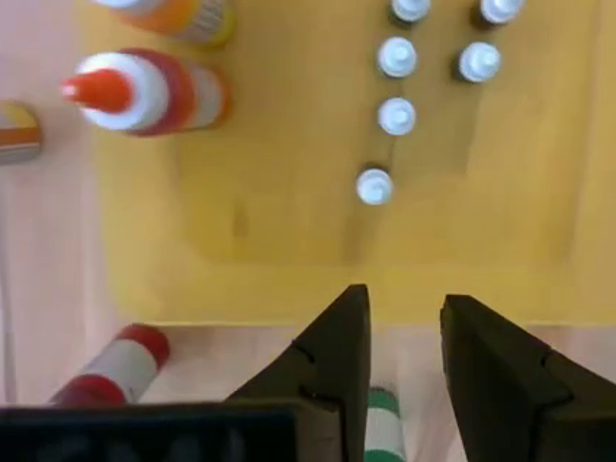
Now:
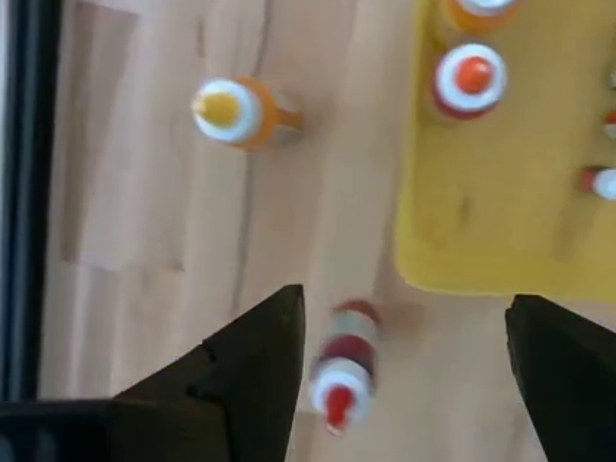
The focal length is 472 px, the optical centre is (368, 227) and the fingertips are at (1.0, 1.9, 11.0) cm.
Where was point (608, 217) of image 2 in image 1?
[392, 217]
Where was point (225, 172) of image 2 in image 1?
out of view
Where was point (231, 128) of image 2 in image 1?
out of view
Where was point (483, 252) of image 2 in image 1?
[268, 264]
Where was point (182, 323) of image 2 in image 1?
out of view
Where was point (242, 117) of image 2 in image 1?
out of view
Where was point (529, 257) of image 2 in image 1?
[319, 266]
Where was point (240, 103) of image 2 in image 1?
out of view
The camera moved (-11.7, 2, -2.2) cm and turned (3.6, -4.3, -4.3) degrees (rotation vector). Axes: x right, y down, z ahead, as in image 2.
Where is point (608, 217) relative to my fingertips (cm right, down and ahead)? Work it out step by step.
Same point in image 1: (392, 217)
Lens distortion: small
Corrected for the turn = (392, 217) rotated by (-3.6, 4.3, 4.3) degrees = (427, 250)
Shift in x = 427 - 608 = -181 px
Pixels from centre = 427 - 368 = 59 px
Depth = (focal length * move right - pixels from centre * move ahead) / shift = (472 * (-11.7) - 59 * (-2.2)) / (-181) = (-5522.4 - (-129.8)) / (-181) = -5392.6 / (-181) = 29.8 cm
Right of the camera = (x - centre x) * depth / focal length = (608 - 368) * 29.8 / 472 = 15.2 cm
Down from the camera = (y - centre y) * depth / focal length = (217 - 227) * 29.8 / 472 = -0.6 cm
Offset = (right, down, depth) - fingertips = (15.2, -0.6, 29.8) - (1.0, 1.9, 11.0) = (14.2, -2.5, 18.8) cm
If I closed now, would that point be between the fingertips? no
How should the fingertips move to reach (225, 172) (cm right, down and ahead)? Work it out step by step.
Same point in image 1: out of view, so can't triangulate
Estimated depth ≈ 31.0 cm
Right of the camera = (x - centre x) * depth / focal length = (225 - 368) * 31.0 / 472 = -9.4 cm
Down from the camera = (y - centre y) * depth / focal length = (172 - 227) * 31.0 / 472 = -3.6 cm
Offset = (right, down, depth) - fingertips = (-9.4, -3.6, 31.0) - (1.0, 1.9, 11.0) = (-10.4, -5.5, 20.0) cm
If I closed now, would that point be between the fingertips? no
